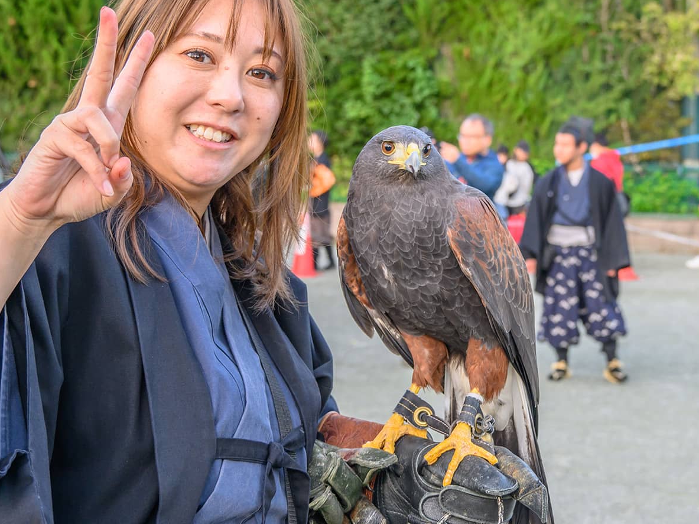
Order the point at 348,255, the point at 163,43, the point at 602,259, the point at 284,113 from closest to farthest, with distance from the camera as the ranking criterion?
the point at 163,43 < the point at 284,113 < the point at 348,255 < the point at 602,259

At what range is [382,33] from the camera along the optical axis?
1742 cm

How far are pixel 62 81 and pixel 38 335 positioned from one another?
1791cm

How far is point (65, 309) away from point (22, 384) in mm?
167

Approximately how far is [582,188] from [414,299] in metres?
4.57

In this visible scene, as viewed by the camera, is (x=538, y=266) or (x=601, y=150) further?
(x=601, y=150)

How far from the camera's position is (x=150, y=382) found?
53.0 inches

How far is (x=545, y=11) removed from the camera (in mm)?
16417

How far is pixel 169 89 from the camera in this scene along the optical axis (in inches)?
58.6

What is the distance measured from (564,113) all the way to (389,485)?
15304mm

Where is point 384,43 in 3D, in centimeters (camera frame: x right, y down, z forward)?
(71, -437, 1750)

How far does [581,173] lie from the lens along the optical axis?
22.2ft

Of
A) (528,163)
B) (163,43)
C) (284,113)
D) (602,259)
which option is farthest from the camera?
(528,163)

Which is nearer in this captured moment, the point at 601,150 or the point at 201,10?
the point at 201,10

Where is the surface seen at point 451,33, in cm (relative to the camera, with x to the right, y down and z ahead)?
(200, -451, 1729)

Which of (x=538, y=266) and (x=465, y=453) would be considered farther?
(x=538, y=266)

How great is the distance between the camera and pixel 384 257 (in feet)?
7.86

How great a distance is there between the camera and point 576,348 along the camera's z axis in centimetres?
794

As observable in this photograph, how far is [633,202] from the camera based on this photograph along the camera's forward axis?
15.7 metres

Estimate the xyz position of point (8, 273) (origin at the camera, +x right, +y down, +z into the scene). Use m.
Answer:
(-0.44, 0.01, 1.12)

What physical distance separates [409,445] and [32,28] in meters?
17.0

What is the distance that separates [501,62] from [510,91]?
0.67 metres

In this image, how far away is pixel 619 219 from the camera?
21.8ft
